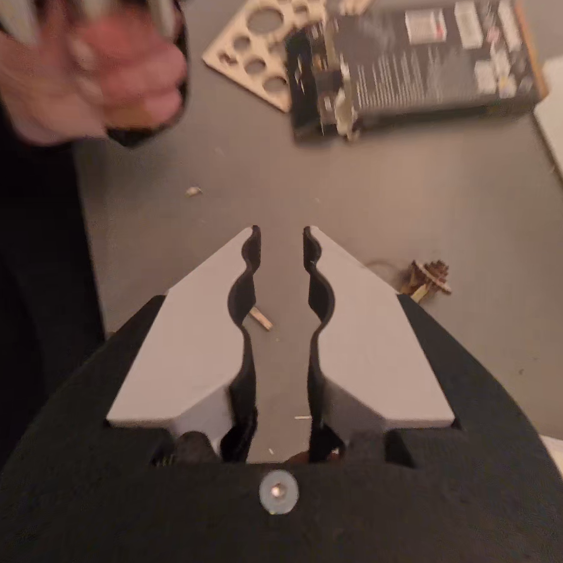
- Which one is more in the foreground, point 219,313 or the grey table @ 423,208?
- point 219,313
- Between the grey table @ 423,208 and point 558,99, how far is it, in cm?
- 15.4 centimeters
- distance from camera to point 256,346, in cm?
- 25.9 centimeters
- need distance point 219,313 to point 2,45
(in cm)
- 23.6 centimeters
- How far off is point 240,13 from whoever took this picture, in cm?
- 29.0 centimeters
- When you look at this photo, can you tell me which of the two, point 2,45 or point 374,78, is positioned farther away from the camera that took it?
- point 374,78
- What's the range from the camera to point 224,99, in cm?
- 28.4 centimeters
